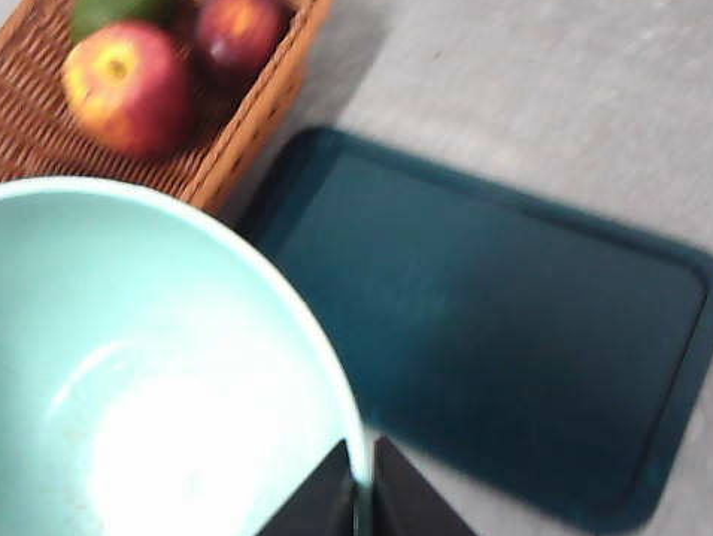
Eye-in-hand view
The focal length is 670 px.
Of the spot at pixel [494, 494] and the dark plum located at [237, 26], the one sitting further away is the dark plum located at [237, 26].
A string stretched from the tray located at [513, 318] to the red-yellow apple located at [127, 85] would measure 10 inches.
distance from the spot at pixel [152, 175] to the dark plum located at [237, 26] is roughly 4 inches
Of the two, the tray located at [513, 318] and the spot at pixel [152, 175], the farther is the spot at pixel [152, 175].
